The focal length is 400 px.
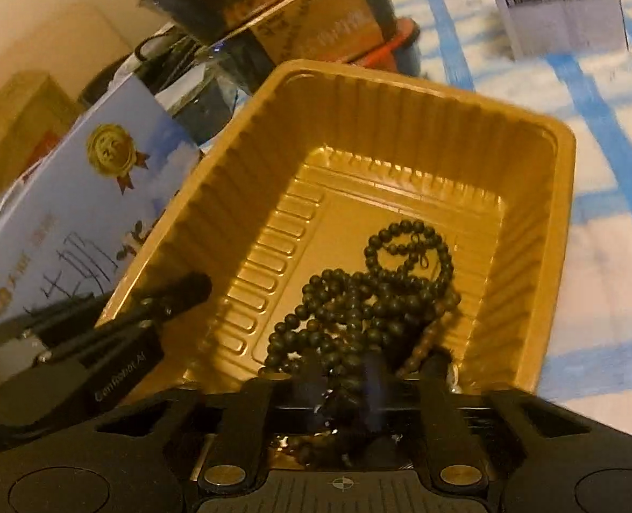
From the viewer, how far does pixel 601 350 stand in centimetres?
16.7

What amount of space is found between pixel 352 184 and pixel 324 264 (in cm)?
6.7

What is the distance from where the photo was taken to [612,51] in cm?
28.5

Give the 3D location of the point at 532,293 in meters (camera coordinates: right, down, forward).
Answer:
(0.101, 0.017, 0.168)

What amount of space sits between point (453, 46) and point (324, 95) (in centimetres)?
28.5

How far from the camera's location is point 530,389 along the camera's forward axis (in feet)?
0.469

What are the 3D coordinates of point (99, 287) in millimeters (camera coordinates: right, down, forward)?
(-166, 23, 276)

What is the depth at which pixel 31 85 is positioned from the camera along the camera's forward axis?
2.268ft

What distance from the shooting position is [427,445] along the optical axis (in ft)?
0.211

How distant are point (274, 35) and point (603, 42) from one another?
0.325 metres

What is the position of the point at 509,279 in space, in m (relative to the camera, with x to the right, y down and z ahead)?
(0.106, 0.012, 0.202)

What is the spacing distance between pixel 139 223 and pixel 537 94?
36.9cm

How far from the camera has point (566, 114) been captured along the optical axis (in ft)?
0.903

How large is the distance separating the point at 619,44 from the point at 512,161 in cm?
23.2

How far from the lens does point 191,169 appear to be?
358 millimetres

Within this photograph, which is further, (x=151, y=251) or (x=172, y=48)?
(x=172, y=48)

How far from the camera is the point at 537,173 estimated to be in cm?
22.0

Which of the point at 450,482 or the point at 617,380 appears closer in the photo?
the point at 450,482

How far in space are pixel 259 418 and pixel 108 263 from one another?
0.259 meters

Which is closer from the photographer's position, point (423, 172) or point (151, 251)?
point (151, 251)

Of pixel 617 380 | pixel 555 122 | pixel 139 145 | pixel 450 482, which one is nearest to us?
pixel 450 482

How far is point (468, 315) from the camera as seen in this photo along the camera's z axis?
228 millimetres

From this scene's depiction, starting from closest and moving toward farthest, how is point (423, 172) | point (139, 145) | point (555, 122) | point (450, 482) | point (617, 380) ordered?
point (450, 482) < point (617, 380) < point (555, 122) < point (423, 172) < point (139, 145)
